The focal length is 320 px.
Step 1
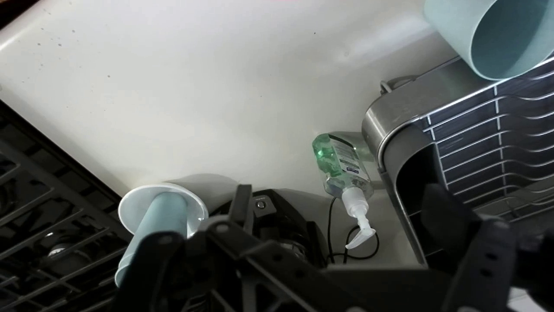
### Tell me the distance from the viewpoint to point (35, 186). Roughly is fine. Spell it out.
nineteen inches

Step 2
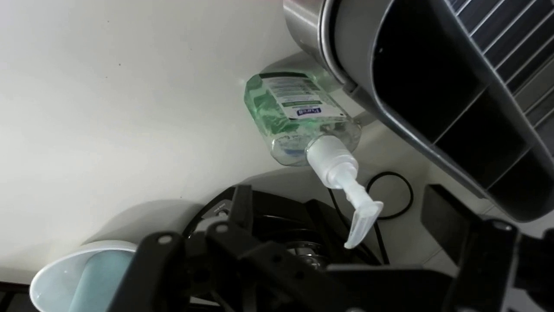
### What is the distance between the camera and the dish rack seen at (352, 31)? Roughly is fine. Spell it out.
six inches

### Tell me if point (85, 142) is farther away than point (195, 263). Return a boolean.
true

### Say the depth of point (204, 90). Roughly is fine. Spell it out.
eleven inches

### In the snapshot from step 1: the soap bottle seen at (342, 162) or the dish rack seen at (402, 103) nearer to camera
the dish rack

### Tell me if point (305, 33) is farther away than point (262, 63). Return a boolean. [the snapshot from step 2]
false

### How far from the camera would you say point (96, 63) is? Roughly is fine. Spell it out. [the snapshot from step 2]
ten inches

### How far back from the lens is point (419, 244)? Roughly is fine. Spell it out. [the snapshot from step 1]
seventeen inches

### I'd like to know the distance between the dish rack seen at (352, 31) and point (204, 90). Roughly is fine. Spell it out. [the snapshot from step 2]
seven inches

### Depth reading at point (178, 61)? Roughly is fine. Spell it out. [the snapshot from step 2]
eleven inches

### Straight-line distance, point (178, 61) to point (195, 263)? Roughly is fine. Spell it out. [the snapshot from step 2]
eight inches

